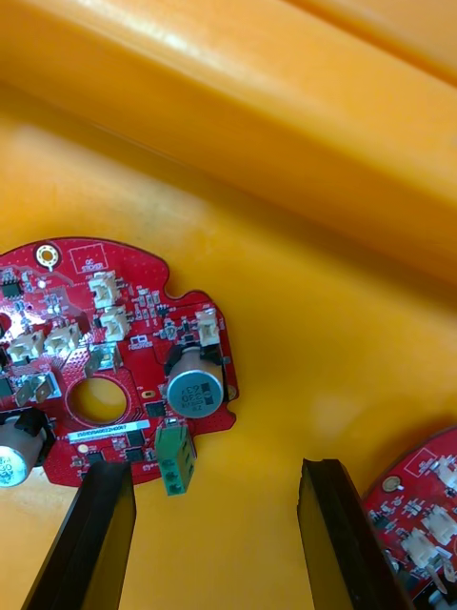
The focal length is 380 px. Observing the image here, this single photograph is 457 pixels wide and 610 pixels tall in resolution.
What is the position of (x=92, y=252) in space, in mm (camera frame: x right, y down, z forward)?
(-36, -12, 106)

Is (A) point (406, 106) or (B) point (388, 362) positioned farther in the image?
(B) point (388, 362)

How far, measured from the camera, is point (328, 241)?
0.12 meters

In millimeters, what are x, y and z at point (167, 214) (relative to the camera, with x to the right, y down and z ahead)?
(-16, -25, 117)

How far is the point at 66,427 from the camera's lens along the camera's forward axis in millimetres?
127

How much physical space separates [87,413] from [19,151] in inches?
3.44

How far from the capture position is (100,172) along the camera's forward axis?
0.376 ft

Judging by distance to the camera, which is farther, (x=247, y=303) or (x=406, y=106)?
(x=247, y=303)

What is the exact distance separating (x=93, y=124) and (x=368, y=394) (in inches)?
4.91

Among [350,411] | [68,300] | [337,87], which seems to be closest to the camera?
[337,87]

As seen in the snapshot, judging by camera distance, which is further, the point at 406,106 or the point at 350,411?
the point at 350,411

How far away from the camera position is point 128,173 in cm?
11.5

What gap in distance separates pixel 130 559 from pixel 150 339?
0.307ft

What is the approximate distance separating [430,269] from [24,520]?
0.17 metres

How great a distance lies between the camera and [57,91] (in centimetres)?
9.2

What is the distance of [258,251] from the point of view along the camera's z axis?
12.0 centimetres

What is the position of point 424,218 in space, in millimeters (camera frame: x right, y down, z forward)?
(39, -15, 70)

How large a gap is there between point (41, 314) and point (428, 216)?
4.05 inches

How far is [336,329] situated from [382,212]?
0.06 meters

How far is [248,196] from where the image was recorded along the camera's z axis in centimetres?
11.6

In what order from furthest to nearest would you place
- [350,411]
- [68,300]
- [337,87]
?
[350,411]
[68,300]
[337,87]

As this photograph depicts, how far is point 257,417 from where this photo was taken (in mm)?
131

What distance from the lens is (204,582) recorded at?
0.478 ft
